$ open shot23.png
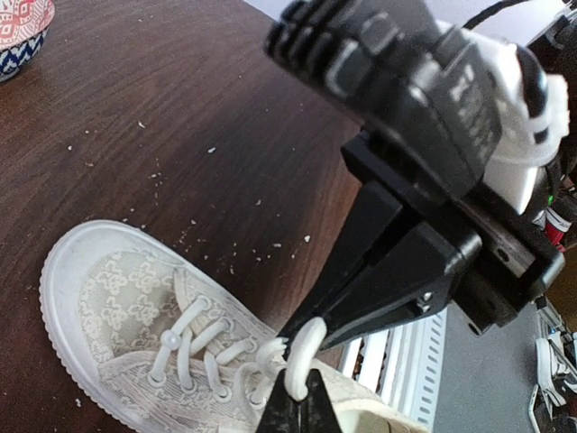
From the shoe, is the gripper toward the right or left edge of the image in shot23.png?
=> Right.
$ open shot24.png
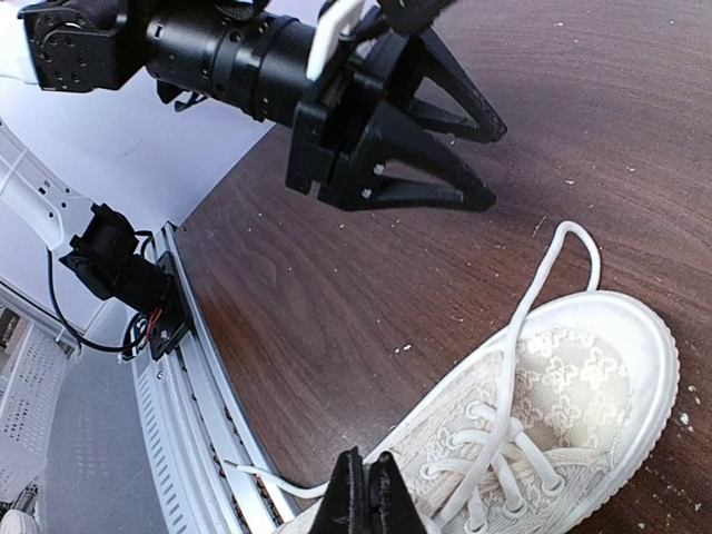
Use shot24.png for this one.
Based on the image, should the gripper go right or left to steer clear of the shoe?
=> Left.
